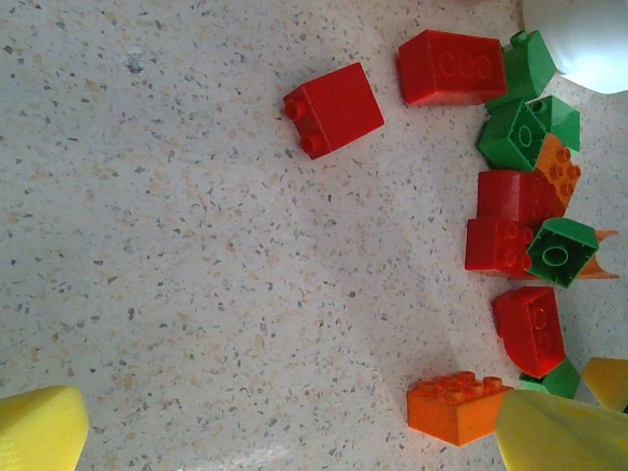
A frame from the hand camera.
If the photo were flipped upside down, which of the long red brick near column 451, row 67 or the orange brick near column 456, row 406 would end up nearer the top edge? Return JSON.
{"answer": "the orange brick"}
Which way should the long red brick near column 451, row 67 slide to get closer to the centre of the photo, right or left? Return JSON.
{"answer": "left"}
